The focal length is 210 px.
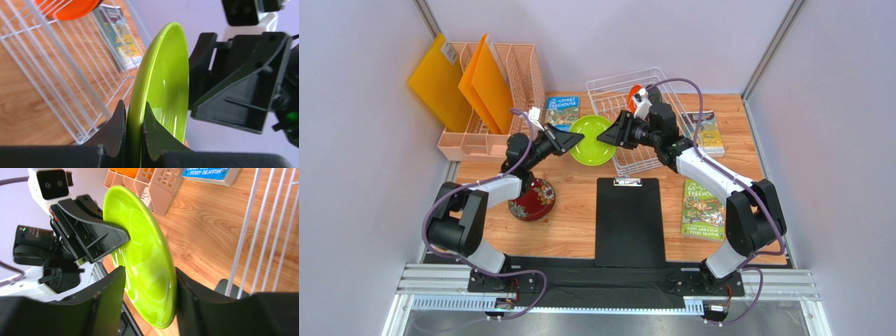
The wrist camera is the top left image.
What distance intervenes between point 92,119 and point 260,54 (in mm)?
314

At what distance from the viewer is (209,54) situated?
25.8 cm

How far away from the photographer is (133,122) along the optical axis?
0.343 ft

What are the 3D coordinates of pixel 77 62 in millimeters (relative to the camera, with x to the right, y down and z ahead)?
(-151, -45, 437)

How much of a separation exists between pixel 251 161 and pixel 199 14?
0.80 metres

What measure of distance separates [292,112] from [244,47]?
0.428 feet

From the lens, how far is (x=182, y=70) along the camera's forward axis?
22.3 centimetres

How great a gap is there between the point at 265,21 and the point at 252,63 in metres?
0.07

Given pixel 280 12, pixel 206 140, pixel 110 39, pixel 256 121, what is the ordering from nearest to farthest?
pixel 256 121 → pixel 110 39 → pixel 280 12 → pixel 206 140

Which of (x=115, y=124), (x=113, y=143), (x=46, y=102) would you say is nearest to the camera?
(x=113, y=143)

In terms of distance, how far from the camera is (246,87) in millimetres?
209

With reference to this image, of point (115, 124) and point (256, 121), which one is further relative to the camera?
point (256, 121)

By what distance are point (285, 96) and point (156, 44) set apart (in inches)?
9.24

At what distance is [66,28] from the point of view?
0.45 m

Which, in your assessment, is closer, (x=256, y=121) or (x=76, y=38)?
(x=256, y=121)

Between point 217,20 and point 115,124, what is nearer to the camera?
point 115,124

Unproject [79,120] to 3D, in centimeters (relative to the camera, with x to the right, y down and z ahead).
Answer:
(-12.8, 6.6, 38.3)

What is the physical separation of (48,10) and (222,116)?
14.05 inches

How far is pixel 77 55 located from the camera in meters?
0.45

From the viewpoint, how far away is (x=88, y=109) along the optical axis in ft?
1.36

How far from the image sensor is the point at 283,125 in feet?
0.99

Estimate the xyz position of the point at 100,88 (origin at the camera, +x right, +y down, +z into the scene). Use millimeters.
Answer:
(-110, 11, 471)

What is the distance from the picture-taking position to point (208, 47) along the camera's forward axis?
25.8cm
